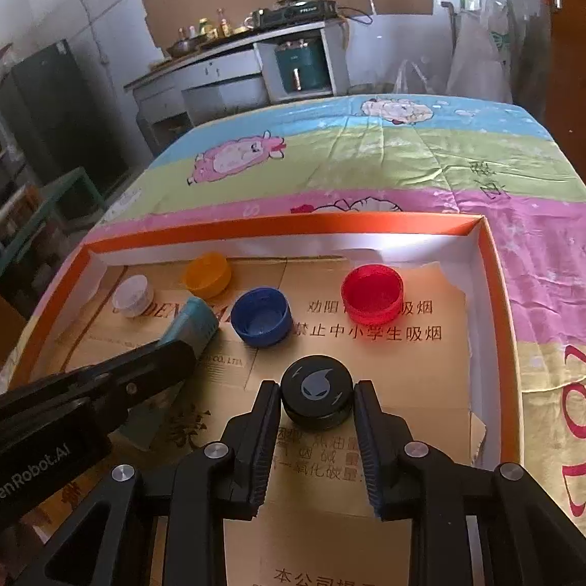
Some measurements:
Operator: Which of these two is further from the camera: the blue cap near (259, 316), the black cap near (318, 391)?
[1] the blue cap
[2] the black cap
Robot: 1
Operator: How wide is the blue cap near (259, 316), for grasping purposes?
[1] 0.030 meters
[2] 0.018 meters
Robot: 1
